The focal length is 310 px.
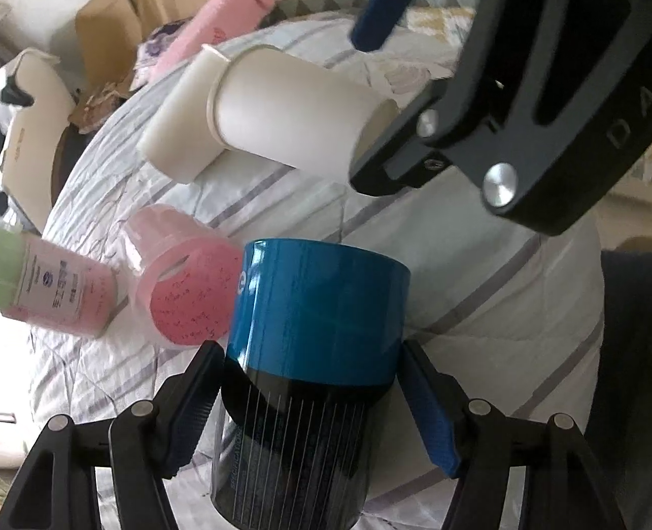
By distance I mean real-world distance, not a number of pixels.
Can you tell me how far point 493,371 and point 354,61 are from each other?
0.233 m

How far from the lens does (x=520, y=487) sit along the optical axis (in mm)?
100

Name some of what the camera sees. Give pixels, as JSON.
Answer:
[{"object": "blue band", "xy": [318, 310]}]

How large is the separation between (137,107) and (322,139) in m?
0.307

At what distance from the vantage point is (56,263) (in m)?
0.157

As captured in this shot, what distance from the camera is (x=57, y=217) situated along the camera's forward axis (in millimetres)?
288

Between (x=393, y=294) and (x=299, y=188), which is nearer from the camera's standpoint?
(x=393, y=294)

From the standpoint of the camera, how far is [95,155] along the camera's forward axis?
11.59 inches

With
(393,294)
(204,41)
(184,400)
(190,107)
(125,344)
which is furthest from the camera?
(204,41)

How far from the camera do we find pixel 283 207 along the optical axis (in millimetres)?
184

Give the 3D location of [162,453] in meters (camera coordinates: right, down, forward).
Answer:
(-0.039, 0.046, 0.059)

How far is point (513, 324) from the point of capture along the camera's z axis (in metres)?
0.128

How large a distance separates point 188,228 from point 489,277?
152 millimetres

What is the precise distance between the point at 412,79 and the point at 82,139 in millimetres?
1948

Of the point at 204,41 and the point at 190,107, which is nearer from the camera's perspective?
the point at 190,107

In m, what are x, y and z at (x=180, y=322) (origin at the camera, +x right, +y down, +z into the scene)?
(-0.073, 0.029, 0.143)

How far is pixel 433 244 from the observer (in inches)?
5.98

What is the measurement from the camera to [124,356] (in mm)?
188
